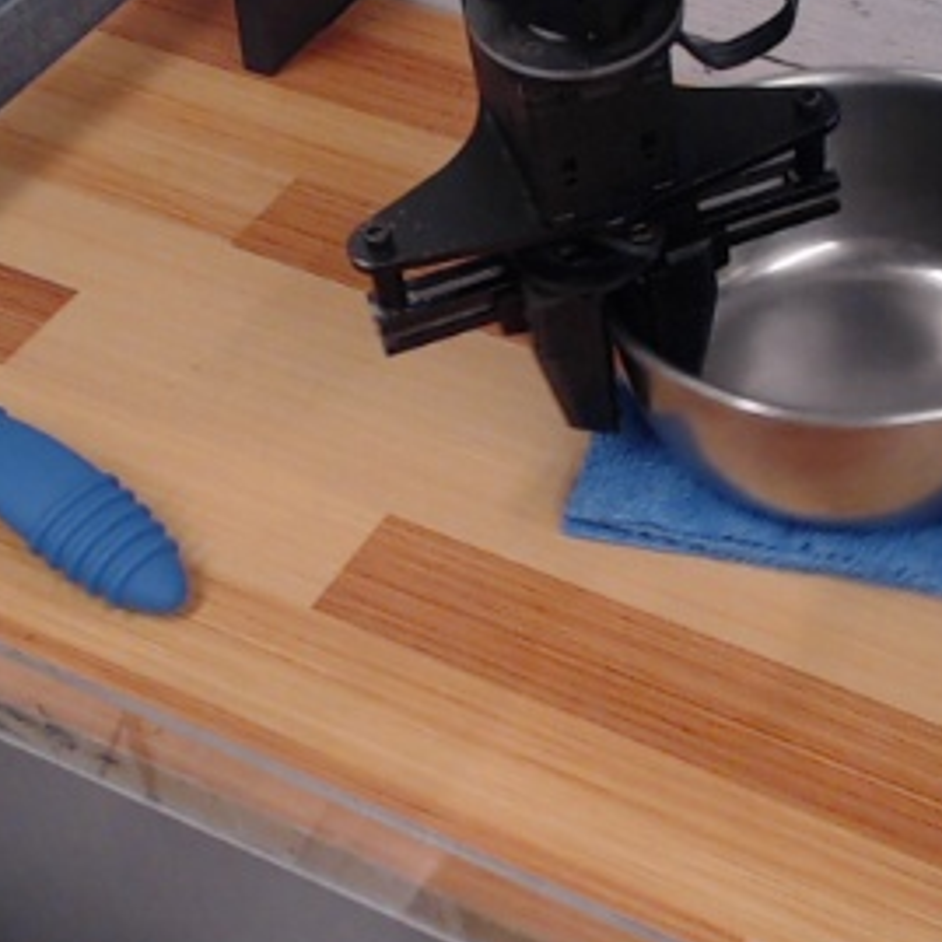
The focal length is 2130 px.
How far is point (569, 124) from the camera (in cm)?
39.7
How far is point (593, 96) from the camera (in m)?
0.39
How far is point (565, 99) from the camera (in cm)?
39.2
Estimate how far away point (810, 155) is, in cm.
44.2
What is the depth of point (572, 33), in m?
0.38
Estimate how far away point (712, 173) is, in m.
0.42
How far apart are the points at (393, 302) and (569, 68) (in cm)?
7.3
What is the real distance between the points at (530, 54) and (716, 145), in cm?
5.9
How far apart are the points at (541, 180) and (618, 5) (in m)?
0.05
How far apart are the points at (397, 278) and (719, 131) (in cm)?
7.1
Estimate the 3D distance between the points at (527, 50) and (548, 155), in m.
0.03
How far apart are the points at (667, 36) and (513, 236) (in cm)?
5.5
